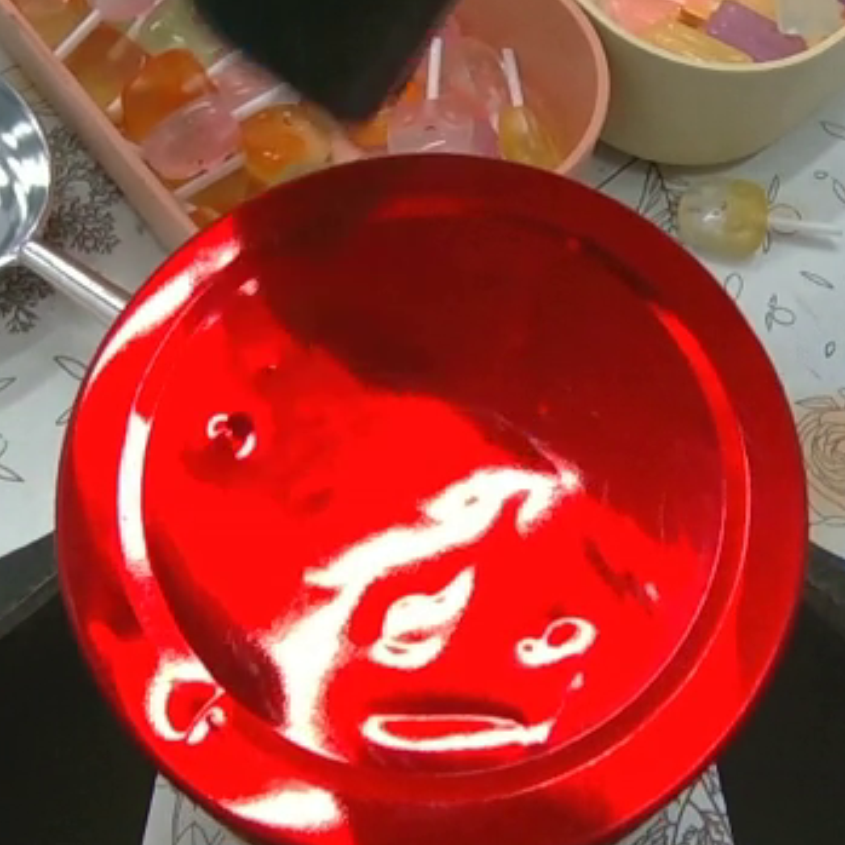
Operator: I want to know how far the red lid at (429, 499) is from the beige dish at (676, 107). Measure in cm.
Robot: 17cm
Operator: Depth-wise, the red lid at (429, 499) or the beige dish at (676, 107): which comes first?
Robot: the red lid
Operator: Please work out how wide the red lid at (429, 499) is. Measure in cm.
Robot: 6cm
